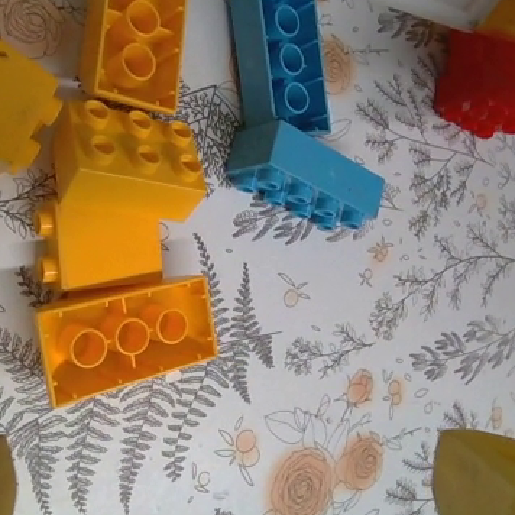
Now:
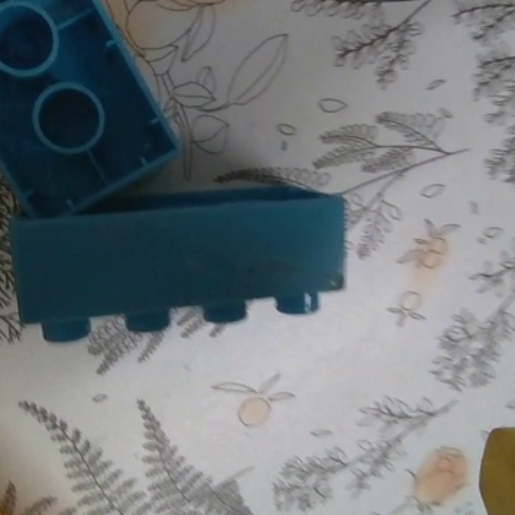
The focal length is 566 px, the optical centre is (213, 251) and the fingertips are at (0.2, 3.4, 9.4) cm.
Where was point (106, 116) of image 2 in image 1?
[309, 104]
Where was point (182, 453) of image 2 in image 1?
[253, 305]
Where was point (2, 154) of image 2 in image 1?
[274, 97]
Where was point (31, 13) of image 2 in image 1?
[298, 53]
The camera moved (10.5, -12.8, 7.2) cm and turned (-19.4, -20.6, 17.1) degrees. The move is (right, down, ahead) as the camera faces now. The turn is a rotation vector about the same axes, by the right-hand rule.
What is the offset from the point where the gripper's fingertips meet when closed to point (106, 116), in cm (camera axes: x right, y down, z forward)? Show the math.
In image 1: (309, 104)
Lens distortion: small
Without the rotation = (309, 104) rotated by (19.4, 20.6, -17.1) degrees = (481, -238)
Parallax in x = 481 - 106 = 375 px
Pixels from centre = 481 - 213 = 268 px
Depth = (focal length * move right - pixels from centre * move ahead) / parallax = (566 * 10.5 - 268 * 7.2) / 375 = (5943 - 1929.6) / 375 = 4013.4 / 375 = 10.7 cm
Right of the camera = (x - centre x) * depth / focal length = (106 - 213) * 10.7 / 566 = -2.0 cm
Down from the camera = (y - centre y) * depth / focal length = (116 - 251) * 10.7 / 566 = -2.6 cm
From the fingertips = (right, down, depth) - fingertips = (-2.0, -2.6, 10.7) - (0.2, 3.4, 9.4) = (-2.2, -6.0, 1.3) cm
Is that point where the fingertips would close? no
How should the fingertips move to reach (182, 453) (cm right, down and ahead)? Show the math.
In image 1: (253, 305)
Lens distortion: small
Without the rotation = (253, 305) rotated by (19.4, 20.6, -17.1) degrees = (462, 57)
Parallax in y = 57 - 453 = -396 px
Pixels from centre = 57 - 251 = -194 px
Depth = (focal length * move down - pixels from centre * move ahead) / parallax = (566 * (-12.8) - (-194) * 7.2) / (-396) = (-7244.8 - (-1396.8)) / (-396) = -5848 / (-396) = 14.8 cm
Right of the camera = (x - centre x) * depth / focal length = (182 - 213) * 14.8 / 566 = -0.8 cm
Down from the camera = (y - centre y) * depth / focal length = (453 - 251) * 14.8 / 566 = 5.3 cm
From the fingertips = (right, down, depth) - fingertips = (-0.8, 5.3, 14.8) - (0.2, 3.4, 9.4) = (-1.0, 1.9, 5.4) cm
Is that point where the fingertips would close? no
